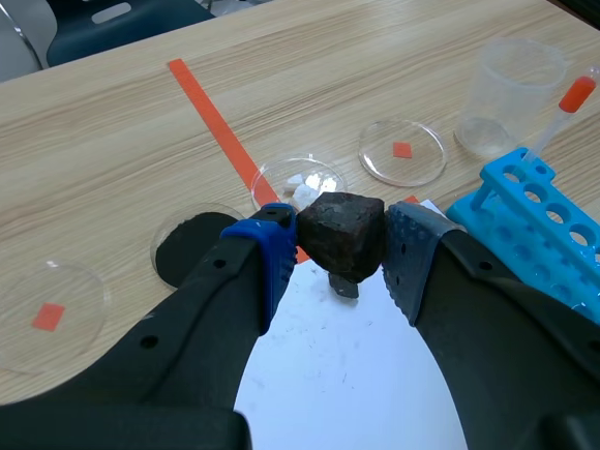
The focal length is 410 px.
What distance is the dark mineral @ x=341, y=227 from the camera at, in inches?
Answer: It's about 5.3 in away.
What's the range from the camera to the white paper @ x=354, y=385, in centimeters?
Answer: Roughly 29.6 cm from the viewpoint.
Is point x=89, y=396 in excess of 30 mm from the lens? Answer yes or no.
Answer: yes
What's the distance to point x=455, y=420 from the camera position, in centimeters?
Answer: Depth: 28.2 cm.
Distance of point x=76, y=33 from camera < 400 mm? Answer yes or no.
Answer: no
